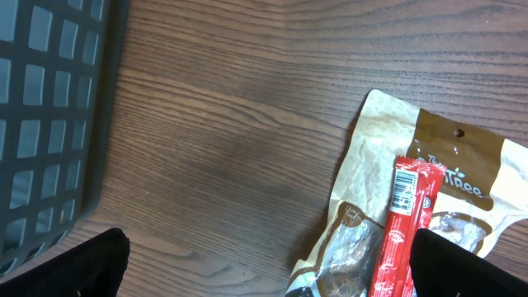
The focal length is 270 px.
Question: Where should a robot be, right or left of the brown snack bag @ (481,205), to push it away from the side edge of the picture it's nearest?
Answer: right

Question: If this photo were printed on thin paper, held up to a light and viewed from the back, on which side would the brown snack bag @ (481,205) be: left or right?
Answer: left

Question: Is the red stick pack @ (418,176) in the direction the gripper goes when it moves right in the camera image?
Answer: yes

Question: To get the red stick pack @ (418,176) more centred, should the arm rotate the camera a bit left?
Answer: no

